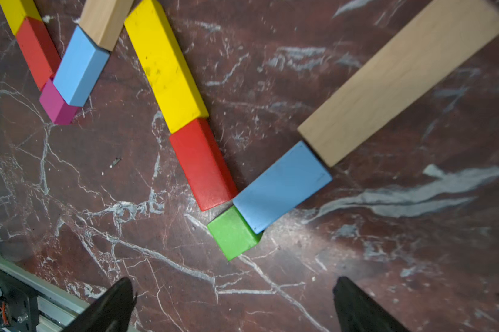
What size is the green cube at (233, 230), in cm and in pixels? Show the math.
Physical size ≈ 3.1 cm
Opposite edges: (221, 214), (247, 250)
Apparent size = √((247 − 221)² + (250 − 214)²) = 44 px
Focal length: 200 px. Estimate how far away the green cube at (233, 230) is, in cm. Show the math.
Depth = focal length × physical size ÷ apparent size = 200 × 3.1 ÷ 44 = 14.1 cm
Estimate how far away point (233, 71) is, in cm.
14.8
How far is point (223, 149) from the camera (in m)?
0.159
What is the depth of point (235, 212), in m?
0.146
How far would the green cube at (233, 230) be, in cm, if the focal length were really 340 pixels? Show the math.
Depth = focal length × physical size ÷ apparent size = 340 × 3.1 ÷ 44 = 24.0 cm
